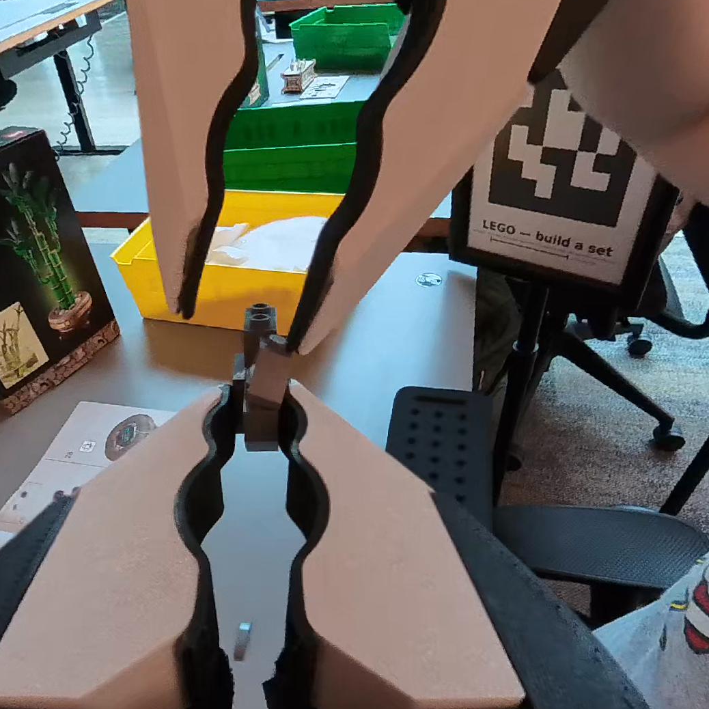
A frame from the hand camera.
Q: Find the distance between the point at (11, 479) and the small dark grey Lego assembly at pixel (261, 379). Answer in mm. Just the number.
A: 552
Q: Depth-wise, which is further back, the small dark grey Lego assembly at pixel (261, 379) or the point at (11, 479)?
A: point at (11, 479)
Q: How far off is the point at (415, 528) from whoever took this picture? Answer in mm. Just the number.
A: 88
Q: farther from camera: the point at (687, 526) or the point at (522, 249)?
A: point at (522, 249)
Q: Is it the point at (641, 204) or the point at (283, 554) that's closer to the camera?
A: point at (283, 554)
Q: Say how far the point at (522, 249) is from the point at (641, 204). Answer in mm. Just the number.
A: 142
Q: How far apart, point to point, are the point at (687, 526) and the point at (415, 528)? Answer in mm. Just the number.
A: 660
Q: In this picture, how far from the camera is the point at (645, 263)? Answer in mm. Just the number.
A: 699
